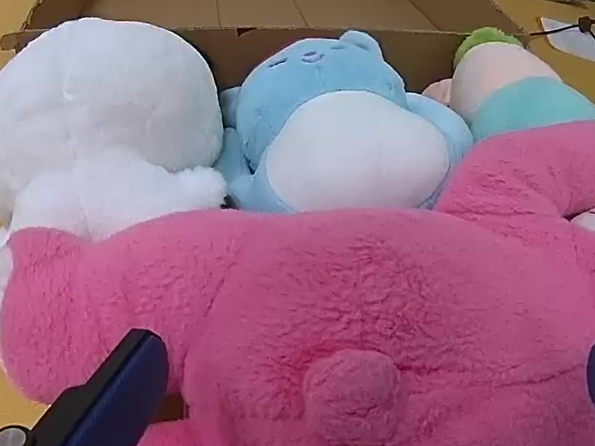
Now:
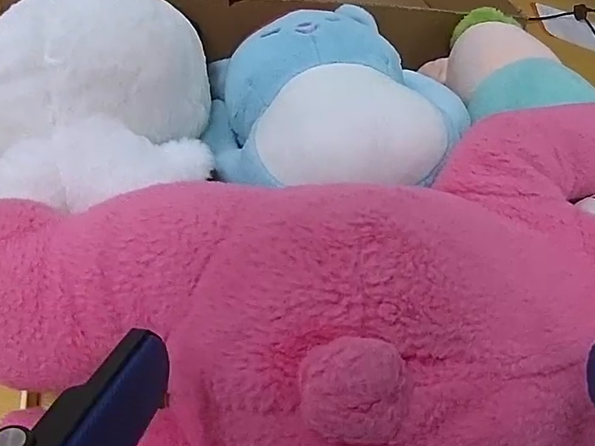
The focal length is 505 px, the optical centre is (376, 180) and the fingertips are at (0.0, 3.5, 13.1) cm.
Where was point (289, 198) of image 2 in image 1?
[296, 225]
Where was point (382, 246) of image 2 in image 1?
[379, 267]
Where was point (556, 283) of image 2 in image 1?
[549, 296]
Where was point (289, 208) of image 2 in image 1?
[295, 234]
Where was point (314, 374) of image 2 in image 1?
[317, 383]
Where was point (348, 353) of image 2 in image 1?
[347, 364]
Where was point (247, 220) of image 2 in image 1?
[257, 246]
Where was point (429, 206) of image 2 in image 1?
[426, 228]
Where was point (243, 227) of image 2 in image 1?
[253, 252]
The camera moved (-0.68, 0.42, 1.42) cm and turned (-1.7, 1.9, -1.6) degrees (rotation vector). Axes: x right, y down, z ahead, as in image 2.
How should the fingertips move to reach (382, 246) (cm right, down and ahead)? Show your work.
Same point in image 1: (379, 267)
Lens distortion: small
Without the rotation = (379, 267) rotated by (1.7, -1.9, 1.6) degrees = (360, 251)
Shift in x = 360 - 382 = -22 px
Pixels from centre = 360 - 376 = -16 px
Depth = (focal length * move right - pixels from centre * move ahead) / shift = (505 * (-0.68) - (-16) * 1.42) / (-22) = (-343.4 - (-22.72)) / (-22) = -320.68 / (-22) = 14.6 cm
Right of the camera = (x - centre x) * depth / focal length = (382 - 376) * 14.6 / 505 = 0.2 cm
Down from the camera = (y - centre y) * depth / focal length = (246 - 180) * 14.6 / 505 = 1.9 cm
Offset = (right, down, depth) - fingertips = (0.2, 1.9, 14.6) - (0.0, 3.5, 13.1) = (0.2, -1.6, 1.5) cm
Between the fingers? no
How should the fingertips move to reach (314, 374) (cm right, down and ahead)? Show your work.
Same point in image 1: (317, 383)
Lens distortion: large, but it mostly cancels out here
Without the rotation = (317, 383) rotated by (1.7, -1.9, 1.6) degrees = (295, 365)
Shift in x = 295 - 314 = -19 px
Pixels from centre = 295 - 376 = -81 px
Depth = (focal length * move right - pixels from centre * move ahead) / shift = (505 * (-0.68) - (-81) * 1.42) / (-19) = (-343.4 - (-115.02)) / (-19) = -228.38 / (-19) = 12.0 cm
Right of the camera: about -1.6 cm
Down from the camera: about 4.9 cm
Offset = (right, down, depth) - fingertips = (-1.6, 4.9, 12.0) - (0.0, 3.5, 13.1) = (-1.6, 1.4, -1.1) cm
Between the fingers? maybe
